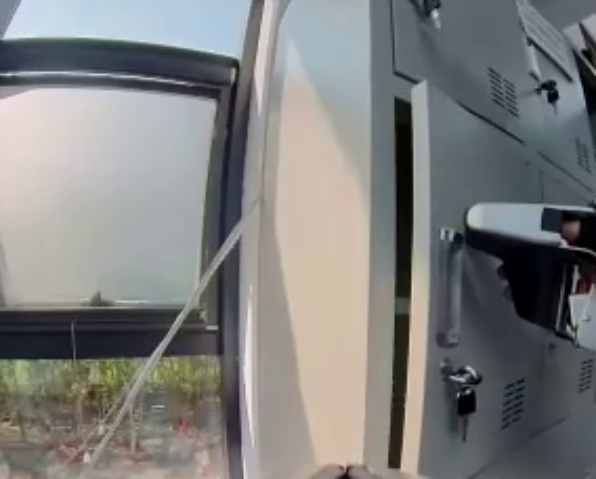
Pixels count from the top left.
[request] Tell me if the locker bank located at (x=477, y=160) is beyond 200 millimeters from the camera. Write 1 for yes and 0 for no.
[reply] 1
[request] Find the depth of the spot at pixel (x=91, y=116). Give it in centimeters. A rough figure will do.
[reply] 98 centimeters.
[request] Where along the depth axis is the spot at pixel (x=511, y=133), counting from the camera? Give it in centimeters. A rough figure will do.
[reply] 41 centimeters.
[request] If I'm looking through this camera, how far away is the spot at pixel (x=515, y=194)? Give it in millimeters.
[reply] 380 millimeters.
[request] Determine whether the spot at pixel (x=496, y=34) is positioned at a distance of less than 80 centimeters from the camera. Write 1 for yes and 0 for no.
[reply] 1
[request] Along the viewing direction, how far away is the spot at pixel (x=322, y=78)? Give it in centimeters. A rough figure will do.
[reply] 45 centimeters.
